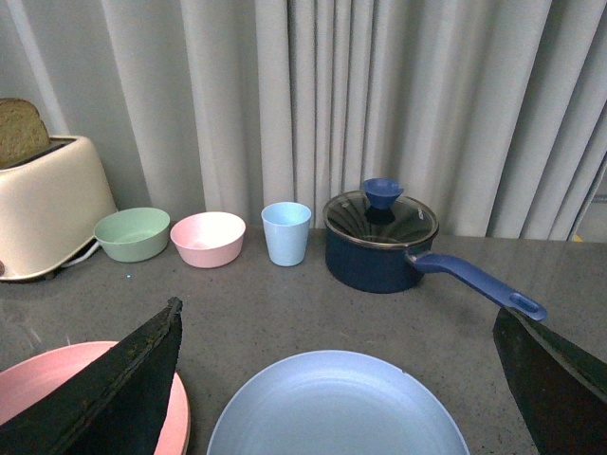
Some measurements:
[request] Give the two-axis move, ignoring depth, that centers the gripper on the pink plate at column 28, row 381. (in inches) Roughly is fine. Digits only. Use signs: + is right and down.
[reply] -11, 10
[request] To center the gripper on the long handle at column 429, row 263, go left or right?
[reply] right
[request] What advance is still needed to bring the fingertips level with the long handle? (in inches) Roughly is fine. Digits only.
[reply] 12
[request] Tell me how much farther the gripper must advance to line up with the pink plate at column 28, row 381. (in inches) Roughly is fine. Digits only.
[reply] 7
